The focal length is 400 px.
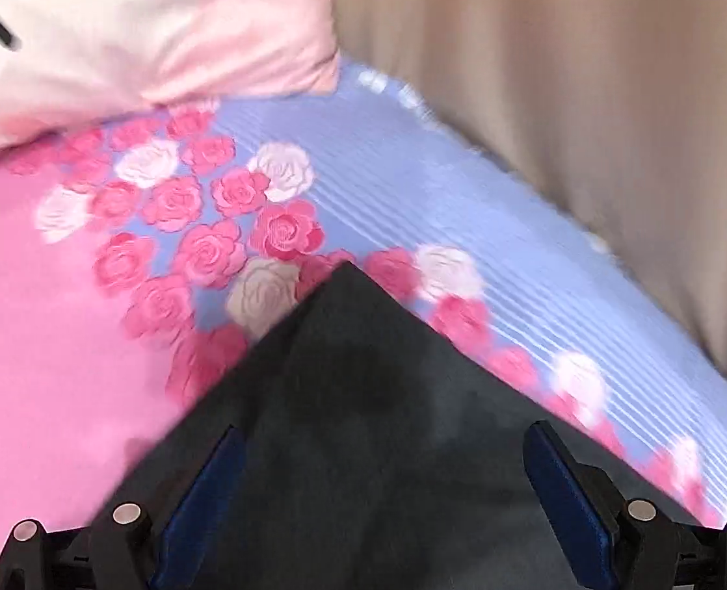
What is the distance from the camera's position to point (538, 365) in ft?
0.599

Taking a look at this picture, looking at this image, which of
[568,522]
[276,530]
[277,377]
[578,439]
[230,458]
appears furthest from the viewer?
[578,439]

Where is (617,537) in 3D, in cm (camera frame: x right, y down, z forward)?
(5.1, 4.8, 5.7)

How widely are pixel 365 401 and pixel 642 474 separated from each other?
0.165 m

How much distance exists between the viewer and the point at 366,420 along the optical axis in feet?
0.476

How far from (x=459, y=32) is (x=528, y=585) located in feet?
0.916

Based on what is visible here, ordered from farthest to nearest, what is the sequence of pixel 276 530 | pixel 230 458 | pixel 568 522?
pixel 276 530, pixel 230 458, pixel 568 522

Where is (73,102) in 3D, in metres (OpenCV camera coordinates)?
(-0.162, -0.110, 0.160)

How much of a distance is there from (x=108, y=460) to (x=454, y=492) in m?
0.138

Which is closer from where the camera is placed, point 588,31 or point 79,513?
point 79,513

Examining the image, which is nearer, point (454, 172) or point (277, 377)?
point (277, 377)

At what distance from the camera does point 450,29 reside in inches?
7.40

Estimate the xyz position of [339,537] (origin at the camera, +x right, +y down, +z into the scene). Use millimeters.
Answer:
(-10, 86, 125)

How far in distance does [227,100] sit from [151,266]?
0.126 metres

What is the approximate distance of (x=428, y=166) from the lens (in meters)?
0.230

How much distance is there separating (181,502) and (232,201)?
151mm

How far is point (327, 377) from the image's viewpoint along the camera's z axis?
5.83 inches

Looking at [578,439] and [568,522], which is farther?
[578,439]

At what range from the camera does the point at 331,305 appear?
159 mm

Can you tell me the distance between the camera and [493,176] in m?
0.240

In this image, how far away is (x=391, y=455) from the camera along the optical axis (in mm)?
142

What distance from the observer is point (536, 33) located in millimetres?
152

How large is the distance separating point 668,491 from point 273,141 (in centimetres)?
30.9
